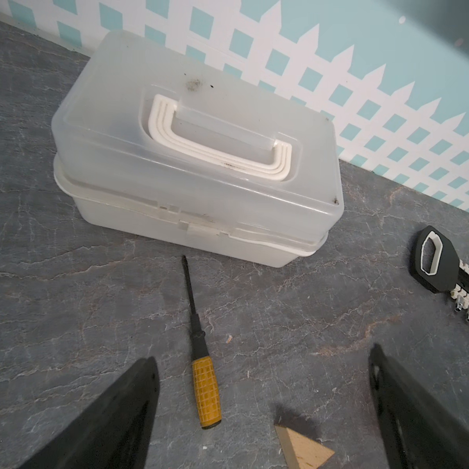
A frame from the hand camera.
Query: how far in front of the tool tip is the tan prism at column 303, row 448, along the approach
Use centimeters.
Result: About 7.0 centimeters.
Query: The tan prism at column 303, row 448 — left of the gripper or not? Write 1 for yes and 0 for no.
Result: 0
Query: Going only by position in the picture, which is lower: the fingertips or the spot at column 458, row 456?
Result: The spot at column 458, row 456 is lower in the picture.
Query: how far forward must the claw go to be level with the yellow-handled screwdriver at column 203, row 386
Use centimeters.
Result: Roughly 9.4 centimeters.
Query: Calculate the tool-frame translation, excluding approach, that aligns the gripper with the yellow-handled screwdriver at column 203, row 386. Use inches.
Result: Go 2.1 inches to the left and 5.8 inches down.
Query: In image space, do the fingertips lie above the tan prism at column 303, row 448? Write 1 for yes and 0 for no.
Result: 1.
